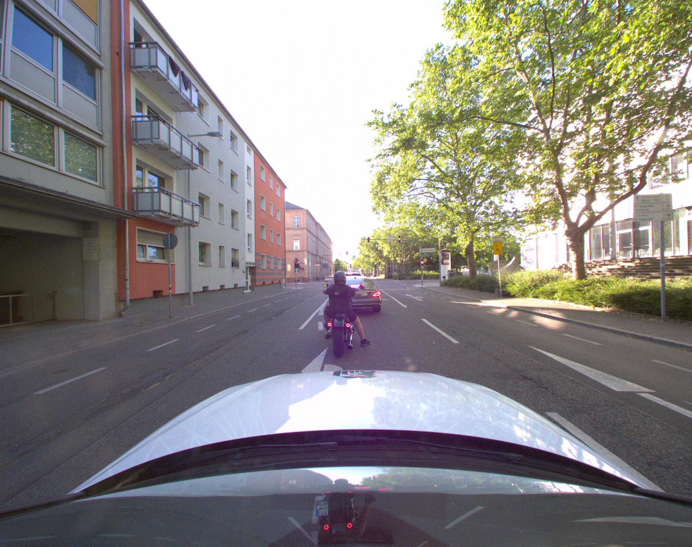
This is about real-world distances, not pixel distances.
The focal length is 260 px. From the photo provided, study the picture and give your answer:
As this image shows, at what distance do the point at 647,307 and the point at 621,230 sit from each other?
64.1 feet

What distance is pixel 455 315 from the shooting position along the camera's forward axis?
30.3 ft

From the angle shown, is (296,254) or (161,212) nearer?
(161,212)

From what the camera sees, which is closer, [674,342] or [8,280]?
[674,342]

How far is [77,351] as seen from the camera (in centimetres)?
584

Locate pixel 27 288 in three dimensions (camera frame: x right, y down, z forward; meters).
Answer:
(-11.35, 0.57, 9.10)

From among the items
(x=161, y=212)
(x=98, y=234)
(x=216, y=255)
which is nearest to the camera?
(x=98, y=234)

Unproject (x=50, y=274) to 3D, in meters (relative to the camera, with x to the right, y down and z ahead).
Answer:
(-10.54, 0.11, 9.09)

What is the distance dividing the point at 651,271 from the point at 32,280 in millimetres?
27823

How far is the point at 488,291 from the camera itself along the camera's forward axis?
17.2m

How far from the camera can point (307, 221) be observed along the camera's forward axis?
49942mm

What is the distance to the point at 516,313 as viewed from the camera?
970 centimetres

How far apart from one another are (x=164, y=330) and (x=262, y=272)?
16.1 metres

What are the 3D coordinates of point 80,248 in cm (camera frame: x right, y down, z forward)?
(-948, -81, 908)

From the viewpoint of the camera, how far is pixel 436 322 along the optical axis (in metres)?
7.96

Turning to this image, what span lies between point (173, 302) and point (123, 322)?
3666mm

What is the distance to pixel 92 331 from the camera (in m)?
7.50

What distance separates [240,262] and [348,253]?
33873mm

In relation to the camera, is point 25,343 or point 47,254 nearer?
point 25,343

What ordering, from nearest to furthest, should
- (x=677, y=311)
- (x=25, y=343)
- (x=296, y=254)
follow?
(x=25, y=343)
(x=677, y=311)
(x=296, y=254)

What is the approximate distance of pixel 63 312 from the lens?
906 cm

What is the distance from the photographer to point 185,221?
11.5 metres

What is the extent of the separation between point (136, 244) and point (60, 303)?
297cm
